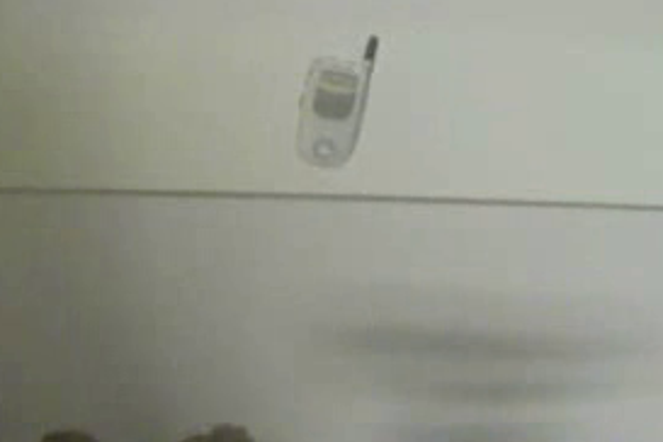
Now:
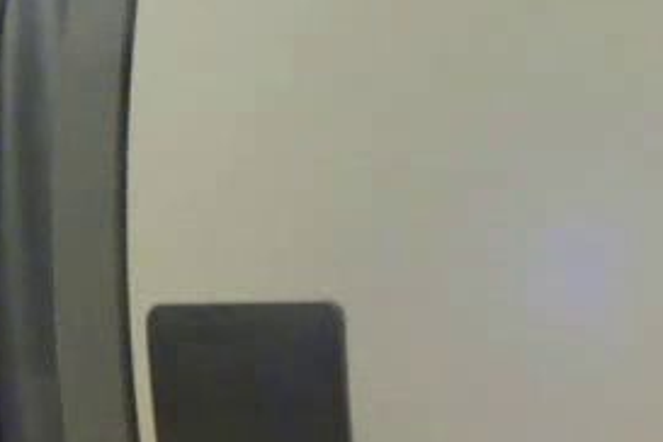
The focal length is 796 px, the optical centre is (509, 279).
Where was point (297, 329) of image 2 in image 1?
moved
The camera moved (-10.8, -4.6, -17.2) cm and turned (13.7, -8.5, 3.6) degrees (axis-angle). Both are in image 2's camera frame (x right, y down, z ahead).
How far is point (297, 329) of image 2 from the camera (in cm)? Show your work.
In image 1: it moved, so can't triangulate
Depth ≈ 10.8 cm
